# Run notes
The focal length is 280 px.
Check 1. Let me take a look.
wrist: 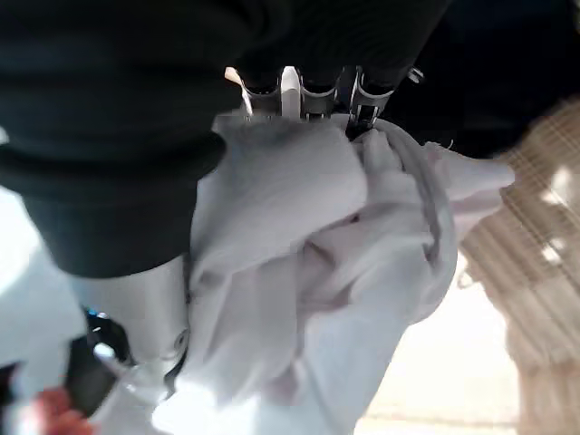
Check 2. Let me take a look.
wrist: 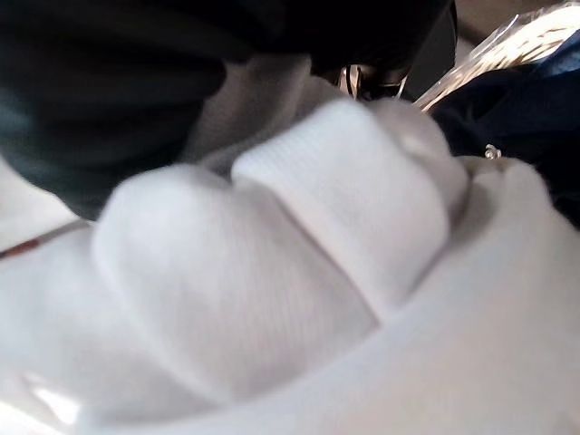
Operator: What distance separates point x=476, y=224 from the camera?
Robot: 6.2cm
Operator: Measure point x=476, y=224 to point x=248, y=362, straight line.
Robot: 5.5cm
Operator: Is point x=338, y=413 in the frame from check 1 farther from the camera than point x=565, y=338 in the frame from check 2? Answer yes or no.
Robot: Yes
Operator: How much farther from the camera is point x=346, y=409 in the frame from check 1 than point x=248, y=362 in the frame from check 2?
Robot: 5.2cm
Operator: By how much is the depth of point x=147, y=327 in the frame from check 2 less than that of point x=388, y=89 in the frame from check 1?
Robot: 4.5cm
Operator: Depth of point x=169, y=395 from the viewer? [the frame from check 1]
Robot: 9.6cm
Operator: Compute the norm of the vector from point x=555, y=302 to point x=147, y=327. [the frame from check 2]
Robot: 8.4cm
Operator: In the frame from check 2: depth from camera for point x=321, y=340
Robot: 5.4cm
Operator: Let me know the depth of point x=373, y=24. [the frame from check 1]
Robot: 6.2cm
